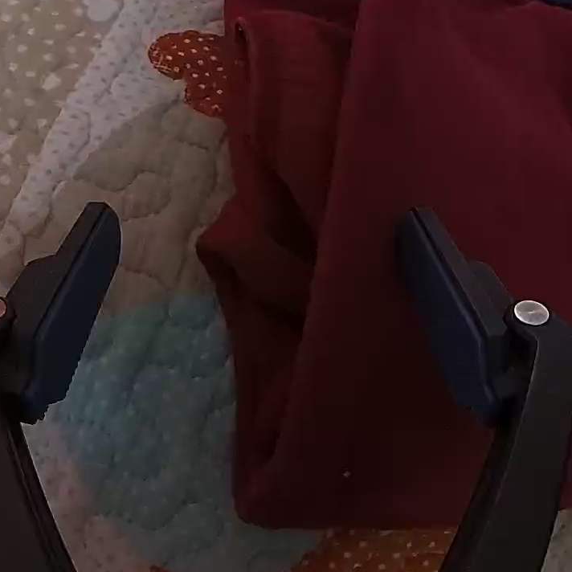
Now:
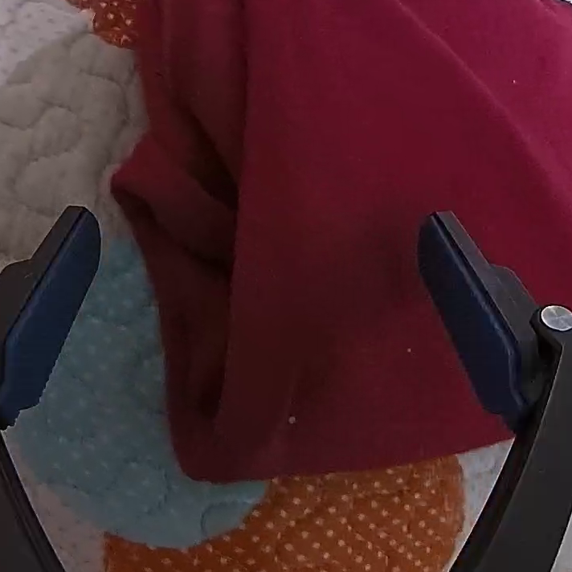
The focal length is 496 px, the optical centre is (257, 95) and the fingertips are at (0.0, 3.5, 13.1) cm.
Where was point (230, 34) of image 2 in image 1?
[319, 98]
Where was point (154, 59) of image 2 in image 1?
[242, 123]
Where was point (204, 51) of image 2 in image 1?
[291, 114]
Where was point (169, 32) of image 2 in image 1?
[256, 95]
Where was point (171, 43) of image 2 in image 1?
[257, 106]
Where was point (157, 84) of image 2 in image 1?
[243, 148]
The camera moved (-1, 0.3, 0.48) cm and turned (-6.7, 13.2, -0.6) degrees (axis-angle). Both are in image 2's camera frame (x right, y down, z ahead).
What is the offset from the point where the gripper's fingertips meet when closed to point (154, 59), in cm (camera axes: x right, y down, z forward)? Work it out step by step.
Match in image 1: (242, 123)
Lens distortion: small
With the camera's turn undone = (242, 123) rotated by (6.7, -13.2, 0.6) degrees = (125, 64)
Shift in x = 125 - 154 = -29 px
Pixels from centre = 125 - 257 = -132 px
Depth = (focal length × move right - pixels from centre × move ahead) / shift = (496 × (-1) - (-132) × 0.48) / (-29) = (-496 - (-63.36)) / (-29) = -432.64 / (-29) = 14.9 cm
Right of the camera = (x - centre x) × depth / focal length = (154 - 257) × 14.9 / 496 = -3.1 cm
Down from the camera = (y - centre y) × depth / focal length = (59 - 95) × 14.9 / 496 = -1.1 cm
From the fingertips = (right, down, depth) - fingertips = (-3.1, -1.1, 14.9) - (0.0, 3.5, 13.1) = (-3.1, -4.6, 1.8) cm
Would closing now pinch that exact spot? no
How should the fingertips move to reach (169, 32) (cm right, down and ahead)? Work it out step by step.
Match in image 1: (256, 95)
Lens distortion: small
With the camera's turn undone = (256, 95) rotated by (6.7, -13.2, 0.6) degrees = (139, 35)
Shift in x = 139 - 169 = -30 px
Pixels from centre = 139 - 257 = -118 px
Depth = (focal length × move right - pixels from centre × move ahead) / shift = (496 × (-1) - (-118) × 0.48) / (-30) = (-496 - (-56.64)) / (-30) = -439.36 / (-30) = 14.6 cm
Right of the camera = (x - centre x) × depth / focal length = (169 - 257) × 14.6 / 496 = -2.6 cm
Down from the camera = (y - centre y) × depth / focal length = (32 - 95) × 14.6 / 496 = -1.9 cm
From the fingertips = (right, down, depth) - fingertips = (-2.6, -1.9, 14.6) - (0.0, 3.5, 13.1) = (-2.6, -5.4, 1.5) cm
Would closing now pinch that exact spot? no
